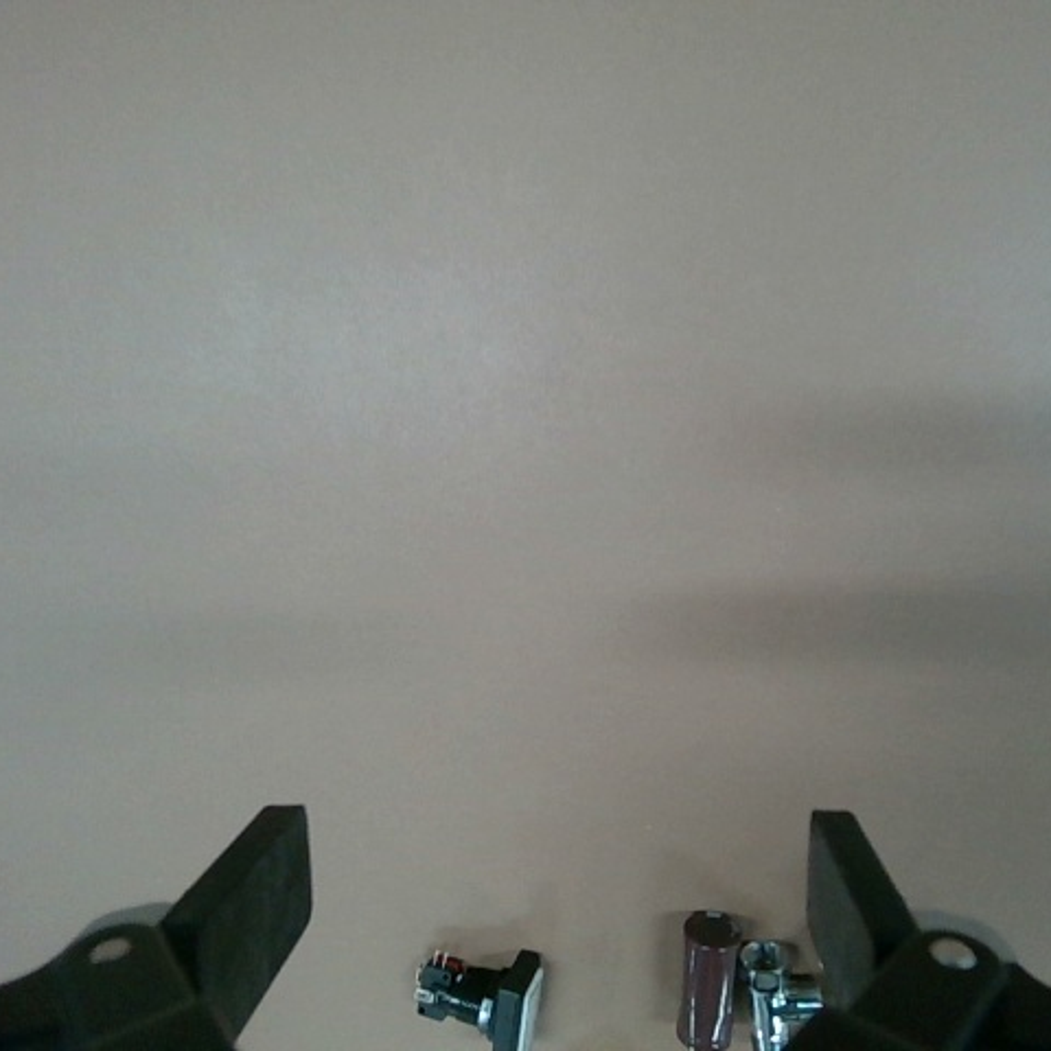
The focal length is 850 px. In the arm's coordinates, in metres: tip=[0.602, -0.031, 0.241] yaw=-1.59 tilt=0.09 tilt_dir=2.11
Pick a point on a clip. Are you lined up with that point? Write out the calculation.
Clip: pixel (491, 992)
Going straight down, the gripper lands at: (630, 594)
Error right in the image ≈ -0.074 m
Error up in the image ≈ -0.206 m
Image right, in the arm's axes = (cos(yaw), sin(yaw)) = (cos(-1.59), sin(-1.59)) = (-0.019, -1.000)
Image up, in the arm's axes = (-sin(yaw), cos(yaw)) = (1.000, -0.019)
Move = error right × image right + error up × image up = -0.074 × (-0.019, -1.000) + (-0.206) × (1.000, -0.019) = (-0.205, 0.078) m
New position = tip + move = (0.602, -0.031) + (-0.205, 0.078) = (0.397, 0.047) m
Length of the move = √((-0.205)² + 0.078²) = 0.219 m
Lined up (within 0.02 m)? 0.219 ≥ 0.02, so no
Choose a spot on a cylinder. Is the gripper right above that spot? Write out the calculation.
Cylinder: pixel (708, 977)
Going straight down, the gripper lands at: (630, 594)
Error right in the image ≈ 0.036 m
Error up in the image ≈ -0.187 m
Image right, in the arm's axes = (cos(yaw), sin(yaw)) = (cos(-1.59), sin(-1.59)) = (-0.019, -1.000)
Image up, in the arm's axes = (-sin(yaw), cos(yaw)) = (1.000, -0.019)
Move = error right × image right + error up × image up = 0.036 × (-0.019, -1.000) + (-0.187) × (1.000, -0.019) = (-0.188, -0.032) m
New position = tip + move = (0.602, -0.031) + (-0.188, -0.032) = (0.414, -0.063) m
Length of the move = √((-0.188)² + (-0.032)²) = 0.191 m
Lined up (within 0.02 m)? 0.191 ≥ 0.02, so no
